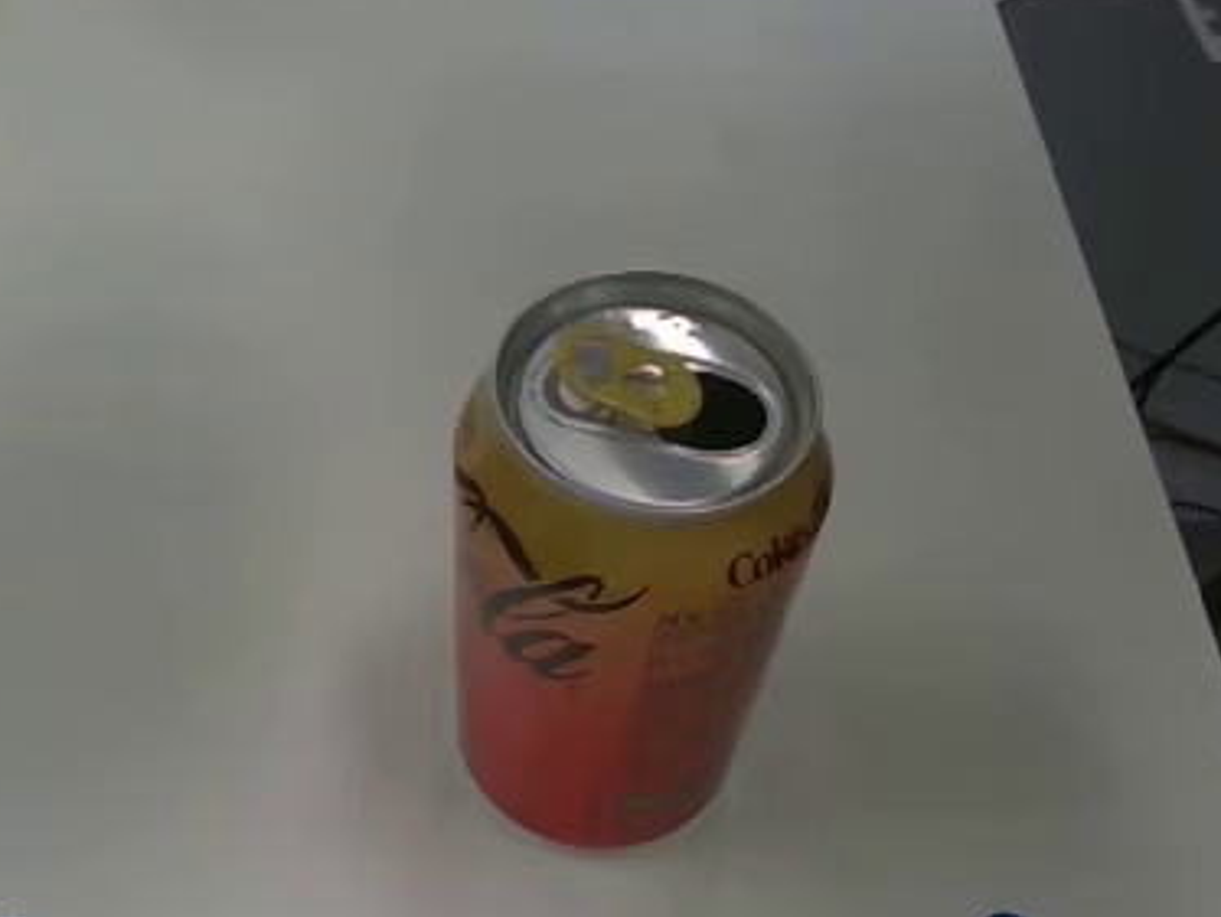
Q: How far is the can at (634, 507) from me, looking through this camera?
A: About 20.0 cm from the camera.
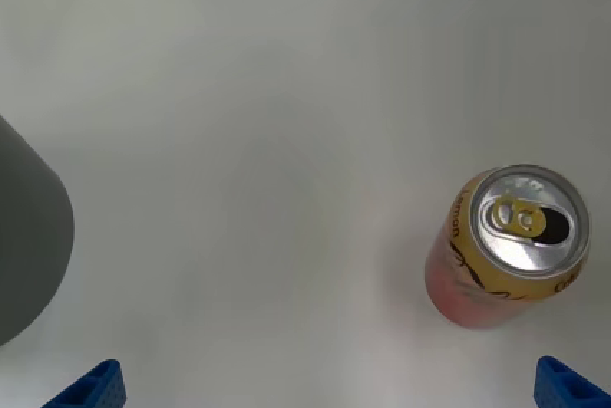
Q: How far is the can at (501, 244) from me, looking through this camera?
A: About 24.8 cm from the camera.
